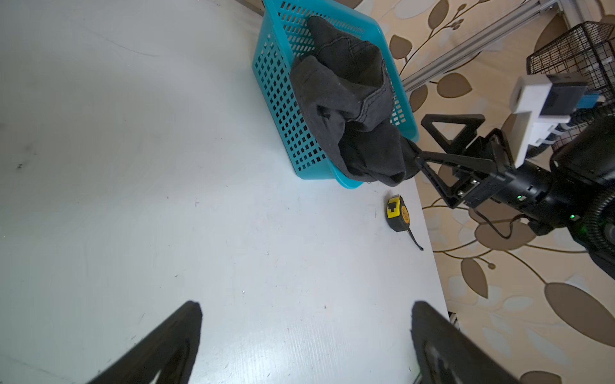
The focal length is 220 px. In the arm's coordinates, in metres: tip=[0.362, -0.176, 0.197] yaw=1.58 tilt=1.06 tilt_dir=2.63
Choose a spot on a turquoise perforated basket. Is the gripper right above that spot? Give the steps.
Turquoise perforated basket: pixel (285, 37)
Where the gripper would land: (186, 298)
Error right in the picture ~ 0.032 m
Error up in the picture ~ 0.280 m
Picture right, in the arm's axes = (cos(yaw), sin(yaw)) = (cos(1.58), sin(1.58)) = (-0.009, 1.000)
Picture up, in the arm's axes = (-sin(yaw), cos(yaw)) = (-1.000, -0.009)
Move = error right * picture right + error up * picture up = 0.032 * (-0.009, 1.000) + 0.280 * (-1.000, -0.009) = (-0.280, 0.029) m
Goal = tip + move = (0.362, -0.176) + (-0.280, 0.029) = (0.082, -0.147) m
Length of the move = sqrt((-0.280)**2 + 0.029**2) = 0.281 m
Lined up (within 0.02 m)? 0.281 >= 0.02, so no
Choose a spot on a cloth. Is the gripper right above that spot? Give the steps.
Cloth: pixel (340, 80)
Where the gripper would land: (186, 298)
Error right in the picture ~ 0.082 m
Error up in the picture ~ 0.214 m
Picture right, in the arm's axes = (cos(yaw), sin(yaw)) = (cos(1.58), sin(1.58)) = (-0.009, 1.000)
Picture up, in the arm's axes = (-sin(yaw), cos(yaw)) = (-1.000, -0.009)
Move = error right * picture right + error up * picture up = 0.082 * (-0.009, 1.000) + 0.214 * (-1.000, -0.009) = (-0.215, 0.080) m
Goal = tip + move = (0.362, -0.176) + (-0.215, 0.080) = (0.147, -0.096) m
Length of the move = sqrt((-0.215)**2 + 0.080**2) = 0.229 m
Lined up (within 0.02 m)? 0.229 >= 0.02, so no
